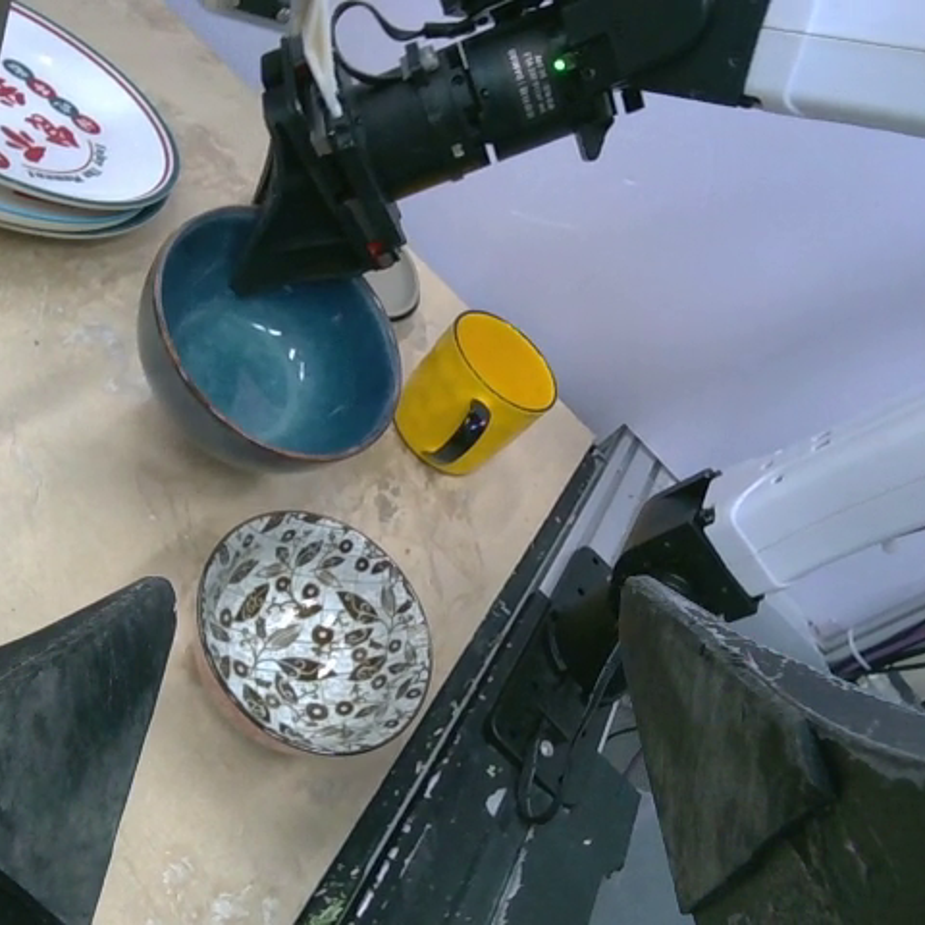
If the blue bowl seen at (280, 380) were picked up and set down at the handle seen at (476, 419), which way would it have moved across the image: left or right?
Right
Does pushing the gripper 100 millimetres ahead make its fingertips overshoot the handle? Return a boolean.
False
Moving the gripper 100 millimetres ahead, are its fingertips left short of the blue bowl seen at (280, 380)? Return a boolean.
True
